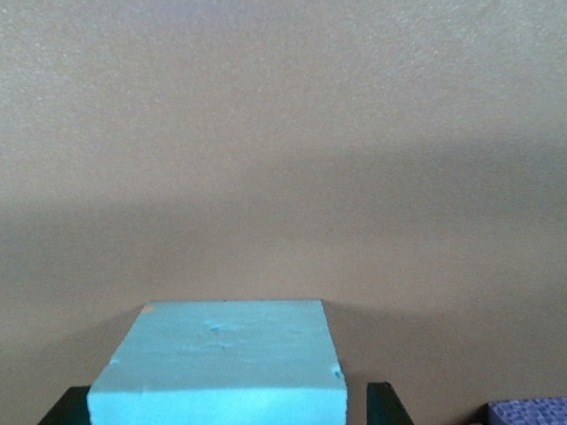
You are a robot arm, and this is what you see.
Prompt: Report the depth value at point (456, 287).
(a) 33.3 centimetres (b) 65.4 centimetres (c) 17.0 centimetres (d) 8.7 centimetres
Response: (c) 17.0 centimetres

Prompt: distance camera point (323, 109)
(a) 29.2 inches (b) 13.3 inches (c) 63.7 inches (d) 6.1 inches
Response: (d) 6.1 inches

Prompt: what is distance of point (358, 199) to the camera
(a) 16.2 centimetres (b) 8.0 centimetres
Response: (a) 16.2 centimetres

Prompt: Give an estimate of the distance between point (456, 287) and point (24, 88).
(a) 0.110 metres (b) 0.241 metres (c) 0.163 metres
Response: (c) 0.163 metres

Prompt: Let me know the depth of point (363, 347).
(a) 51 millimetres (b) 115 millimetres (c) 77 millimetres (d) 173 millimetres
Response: (d) 173 millimetres

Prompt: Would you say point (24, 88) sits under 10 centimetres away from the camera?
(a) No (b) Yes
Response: (a) No

